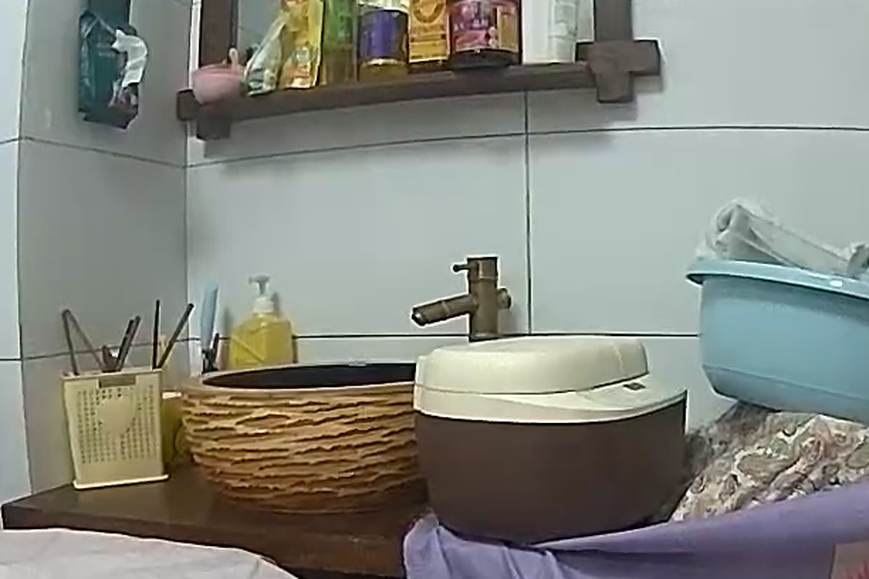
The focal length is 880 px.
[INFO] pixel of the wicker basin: 303,433
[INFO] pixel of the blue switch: No blue switch in this image.
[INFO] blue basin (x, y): 832,345
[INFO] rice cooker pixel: 548,433
